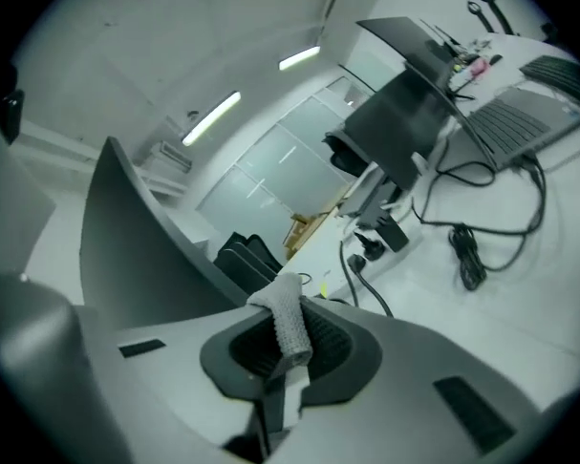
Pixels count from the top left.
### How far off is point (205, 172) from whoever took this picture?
2.522 meters

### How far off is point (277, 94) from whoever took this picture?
2.478 meters

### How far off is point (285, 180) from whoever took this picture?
2.633 meters

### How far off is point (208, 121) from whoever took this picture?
1.734 meters

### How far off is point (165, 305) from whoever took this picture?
0.091 meters

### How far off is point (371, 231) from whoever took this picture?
0.366 meters

